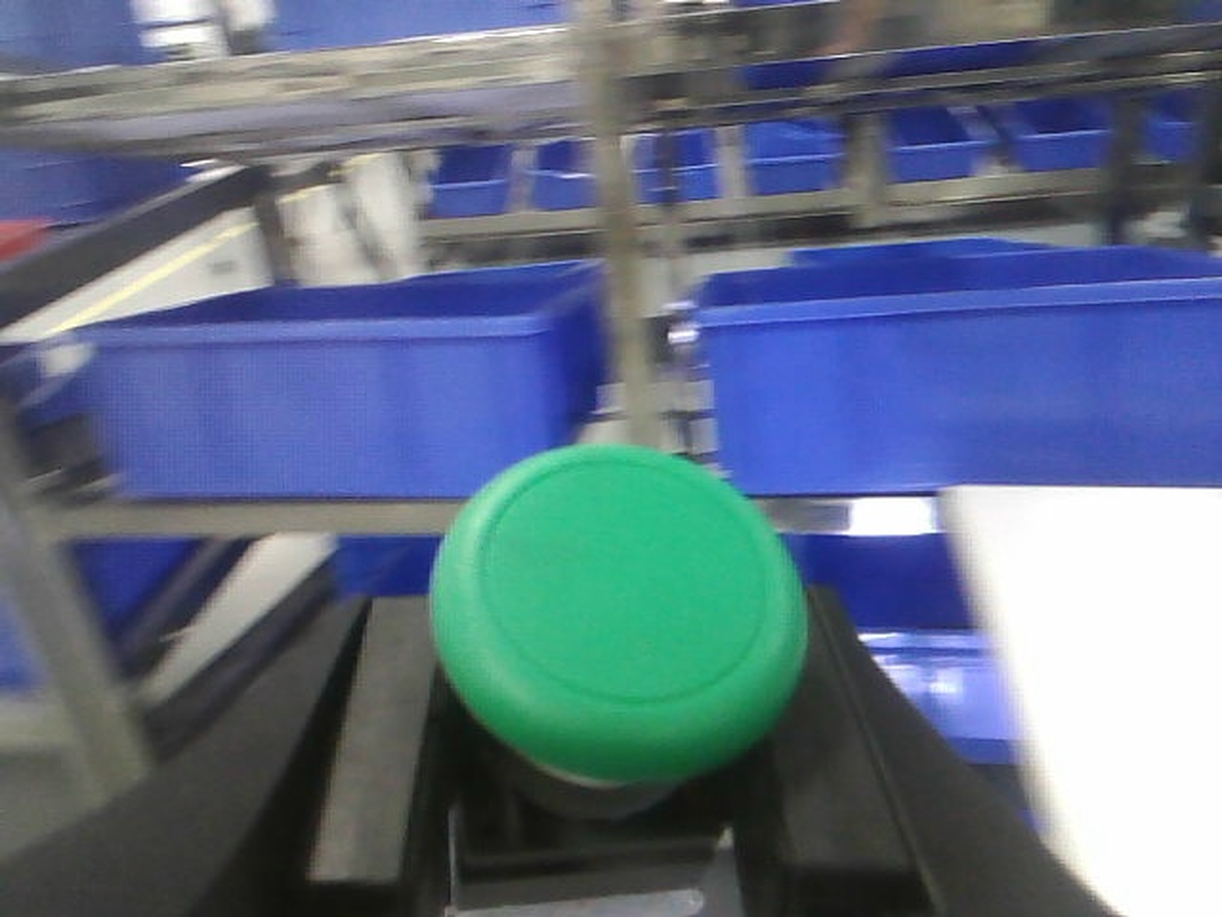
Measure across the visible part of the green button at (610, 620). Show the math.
Physical size ≈ 3.4 cm
Edges: (471, 713), (764, 518)
Size in the image = √((764 - 471)² + (713 - 518)²) = 352 px
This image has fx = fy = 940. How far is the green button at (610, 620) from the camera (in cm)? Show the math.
Depth = focal length × physical size / size in the image = 940 × 3.4 / 352 = 9.1 cm
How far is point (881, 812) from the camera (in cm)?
7.9
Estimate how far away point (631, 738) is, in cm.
8.1
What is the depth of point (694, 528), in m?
0.093
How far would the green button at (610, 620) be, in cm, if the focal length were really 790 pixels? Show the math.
Depth = focal length × physical size / size in the image = 790 × 3.4 / 352 = 7.6 cm
